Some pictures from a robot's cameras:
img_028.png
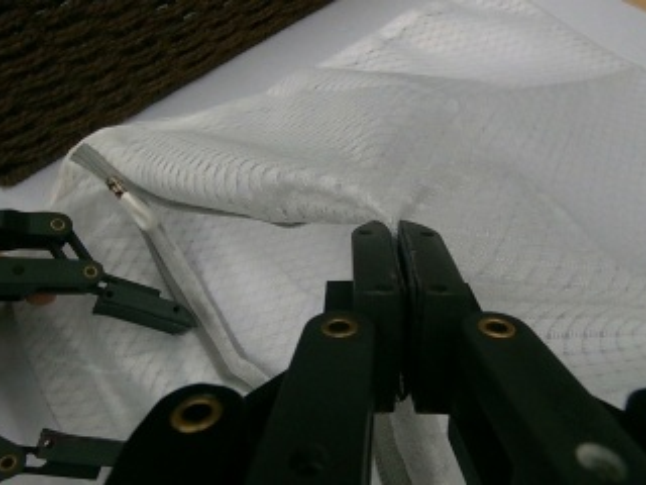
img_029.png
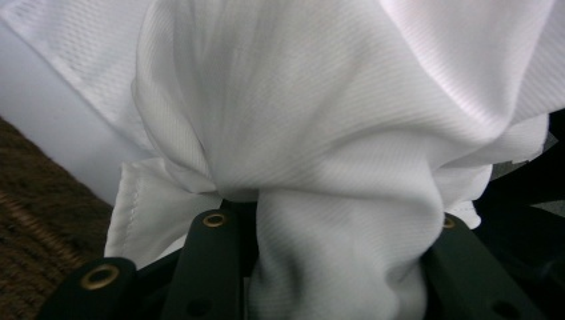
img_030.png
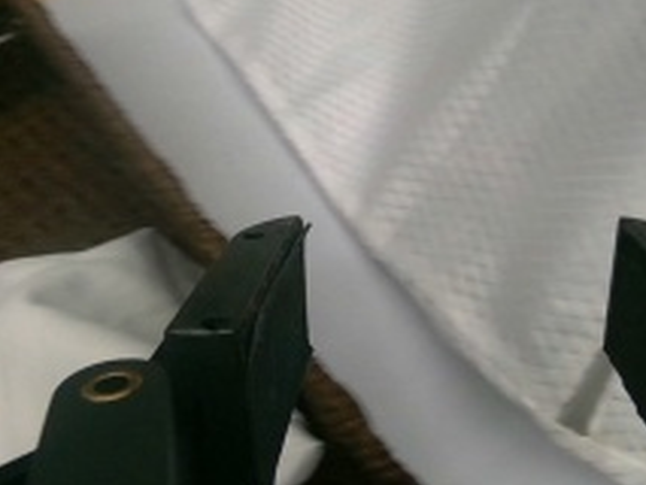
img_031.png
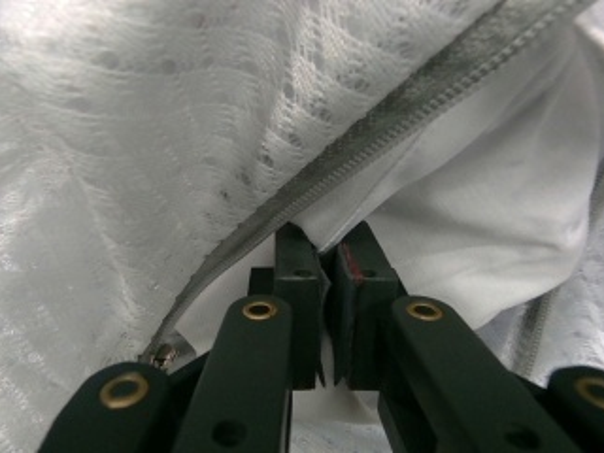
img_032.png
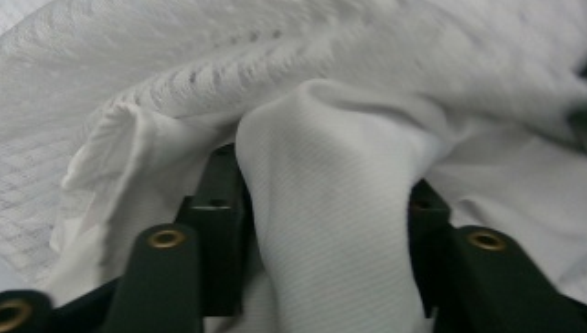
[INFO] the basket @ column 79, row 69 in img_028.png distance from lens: 24 cm
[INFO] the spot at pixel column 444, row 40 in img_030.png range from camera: 33 cm
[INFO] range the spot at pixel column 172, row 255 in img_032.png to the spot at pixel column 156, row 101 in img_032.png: 6 cm
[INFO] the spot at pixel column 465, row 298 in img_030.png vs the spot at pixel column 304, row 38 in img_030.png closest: the spot at pixel column 465, row 298 in img_030.png
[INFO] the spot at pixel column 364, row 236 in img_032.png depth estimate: 7 cm
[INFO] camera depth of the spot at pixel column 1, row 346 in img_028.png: 22 cm
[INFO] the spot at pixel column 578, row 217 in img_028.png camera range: 22 cm
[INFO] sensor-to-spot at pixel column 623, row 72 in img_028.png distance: 26 cm
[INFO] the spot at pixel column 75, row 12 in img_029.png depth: 28 cm
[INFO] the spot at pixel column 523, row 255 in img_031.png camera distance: 11 cm
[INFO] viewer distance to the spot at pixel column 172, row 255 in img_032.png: 6 cm
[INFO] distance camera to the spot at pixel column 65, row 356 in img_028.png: 21 cm
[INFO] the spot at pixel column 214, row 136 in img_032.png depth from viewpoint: 11 cm
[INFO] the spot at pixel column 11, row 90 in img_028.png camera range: 23 cm
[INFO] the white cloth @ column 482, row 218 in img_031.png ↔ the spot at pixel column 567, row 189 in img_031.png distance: 2 cm
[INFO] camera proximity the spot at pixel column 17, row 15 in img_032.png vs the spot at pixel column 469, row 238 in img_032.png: the spot at pixel column 469, row 238 in img_032.png
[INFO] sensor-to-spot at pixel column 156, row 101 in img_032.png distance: 11 cm
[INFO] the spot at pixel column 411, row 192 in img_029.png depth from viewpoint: 6 cm
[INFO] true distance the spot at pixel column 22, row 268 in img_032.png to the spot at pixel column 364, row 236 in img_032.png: 13 cm
